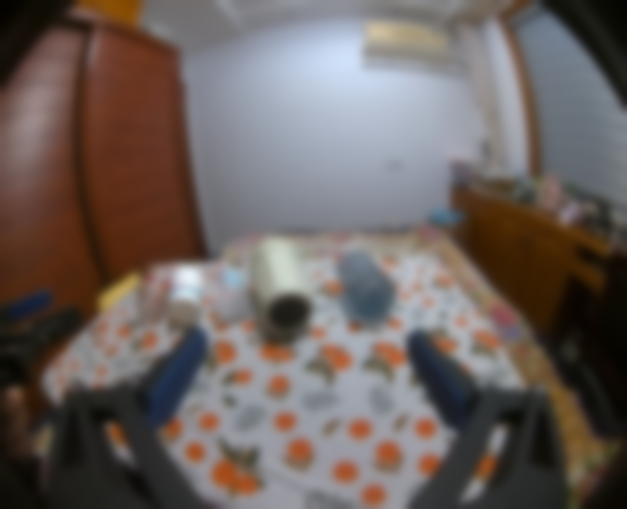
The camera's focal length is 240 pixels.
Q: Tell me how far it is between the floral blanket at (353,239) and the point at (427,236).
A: 454 mm
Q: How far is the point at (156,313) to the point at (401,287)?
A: 421 mm
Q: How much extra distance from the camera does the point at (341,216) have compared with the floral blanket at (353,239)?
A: 841 mm
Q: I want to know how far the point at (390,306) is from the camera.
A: 317 mm
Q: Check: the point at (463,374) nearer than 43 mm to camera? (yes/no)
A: no
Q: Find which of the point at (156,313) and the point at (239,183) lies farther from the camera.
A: the point at (239,183)
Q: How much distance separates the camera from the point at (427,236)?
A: 1293 mm
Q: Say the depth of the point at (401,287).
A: 389 mm
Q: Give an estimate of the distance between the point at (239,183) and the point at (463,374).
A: 2405 mm
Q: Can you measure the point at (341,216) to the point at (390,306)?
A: 2017 mm
